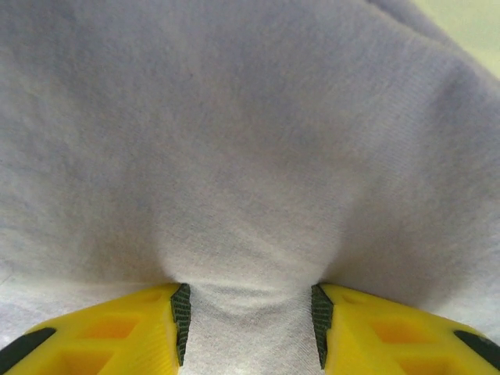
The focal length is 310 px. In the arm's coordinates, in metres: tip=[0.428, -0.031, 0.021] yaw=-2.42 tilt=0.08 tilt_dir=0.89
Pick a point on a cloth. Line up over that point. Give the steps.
Cloth: at (248, 151)
Where the gripper would land: (253, 296)
Gap right in the image ≈ -0.002 m
Gap up in the image ≈ 0.046 m
Image right, in the arm's axes = (cos(yaw), sin(yaw)) = (cos(-2.42), sin(-2.42)) = (-0.751, -0.661)
Image up, in the arm's axes = (-sin(yaw), cos(yaw)) = (0.661, -0.751)
Move = gap right × image right + gap up × image up = -0.002 × (-0.751, -0.661) + 0.046 × (0.661, -0.751) = (0.032, -0.033) m
New position = tip + move = (0.428, -0.031) + (0.032, -0.033) = (0.460, -0.064) m
Length of the move = √(0.032² + (-0.033)²) = 0.046 m
Lined up before moving (within 0.02 m)? 0.046 ≥ 0.02, so no
